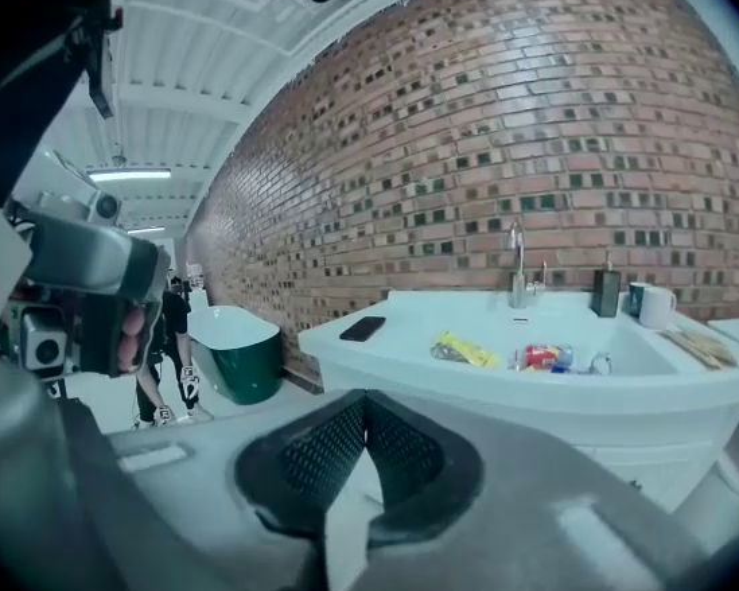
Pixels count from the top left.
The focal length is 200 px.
**Question:** distance camera pixel <222, 238>
[centimeters] Round it. Use a full sentence.
**Answer:** From the lens, pixel <222, 238> is about 194cm away.

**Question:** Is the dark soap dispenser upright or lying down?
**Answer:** upright

**Question:** What is the distance between the camera and the faucet seen at <516, 267>? [centimeters] Round it. Use a full sentence.
**Answer:** The z-distance from the camera to the faucet seen at <516, 267> is 52cm.

**Question:** distance from camera to pixel <280, 306>? [centimeters] Round it. Use a full sentence.
**Answer:** Looking through the camera, pixel <280, 306> is about 139cm away.

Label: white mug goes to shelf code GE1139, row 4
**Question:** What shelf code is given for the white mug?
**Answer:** GE1139

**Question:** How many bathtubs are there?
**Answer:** There is one bathtub.

**Question:** Which is closer to where the photo was taken from, pixel <522, 237> or pixel <436, 191>? Use a full sentence.
**Answer:** Of pixel <436, 191> and pixel <522, 237>, the one nearer the lens is pixel <522, 237>.

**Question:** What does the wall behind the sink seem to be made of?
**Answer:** It seems to be made of brick.

